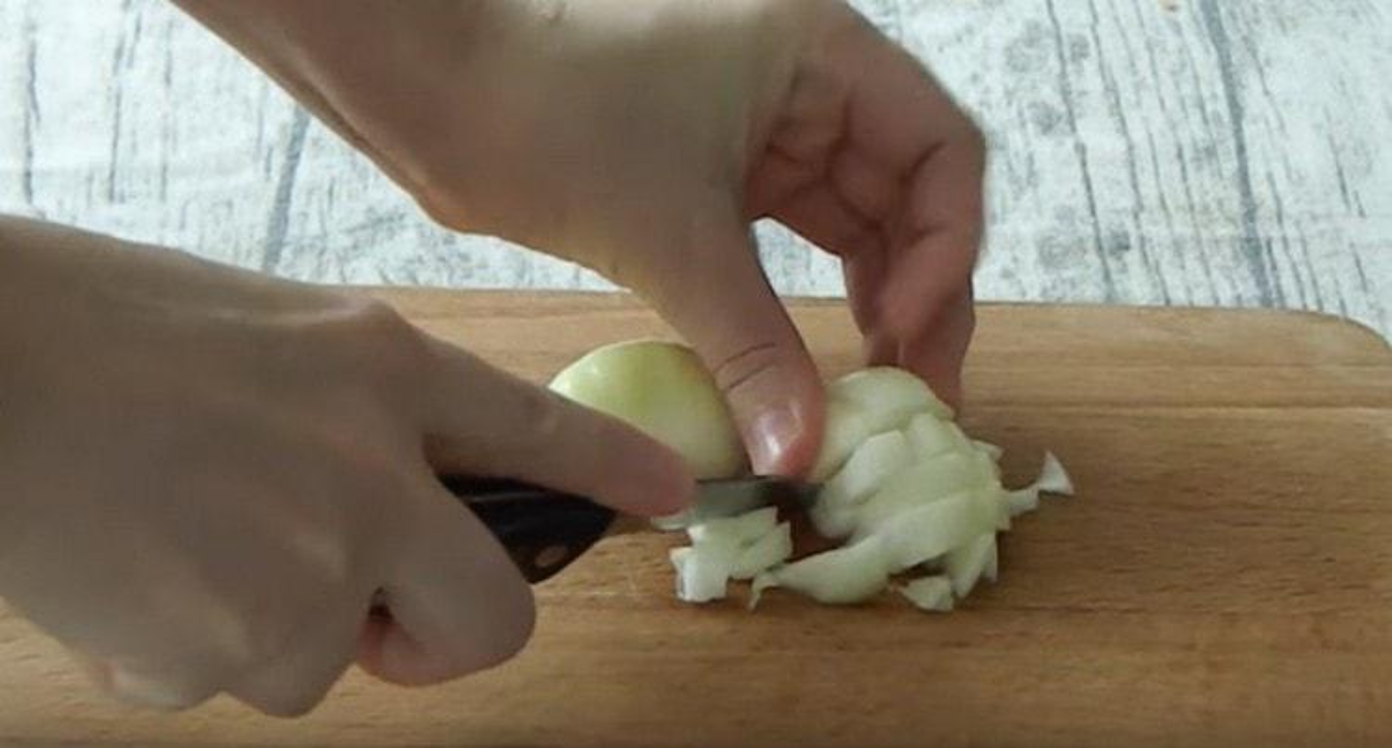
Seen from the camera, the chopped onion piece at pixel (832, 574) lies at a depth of 875 mm.
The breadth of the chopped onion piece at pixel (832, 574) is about 14 mm.
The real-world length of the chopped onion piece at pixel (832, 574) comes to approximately 35 mm.
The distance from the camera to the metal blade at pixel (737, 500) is 870 mm.
